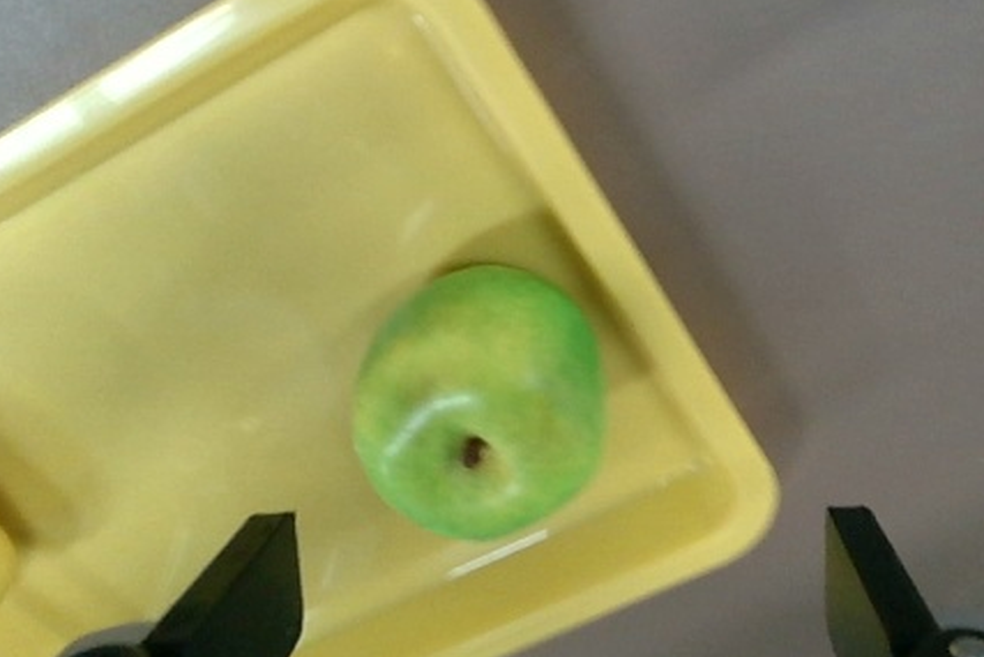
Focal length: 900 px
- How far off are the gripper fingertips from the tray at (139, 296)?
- approx 21.2 centimetres
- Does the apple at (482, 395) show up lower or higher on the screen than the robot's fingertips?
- In the image, the apple at (482, 395) appears higher than the robot's fingertips.
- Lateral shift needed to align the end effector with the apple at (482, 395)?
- Looks like 2.9 centimetres left.
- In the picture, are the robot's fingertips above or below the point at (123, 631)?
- In the picture, the robot's fingertips are above the point at (123, 631).
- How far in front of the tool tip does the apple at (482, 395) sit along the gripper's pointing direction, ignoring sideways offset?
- About 9.5 centimetres along the axis.
